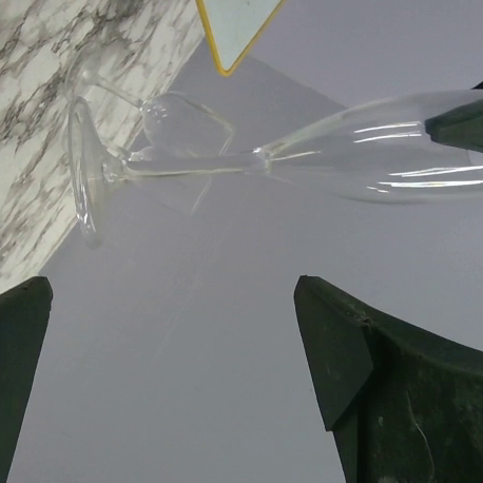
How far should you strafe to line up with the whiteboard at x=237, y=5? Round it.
6 cm to the right
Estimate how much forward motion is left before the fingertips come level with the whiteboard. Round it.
around 40 cm
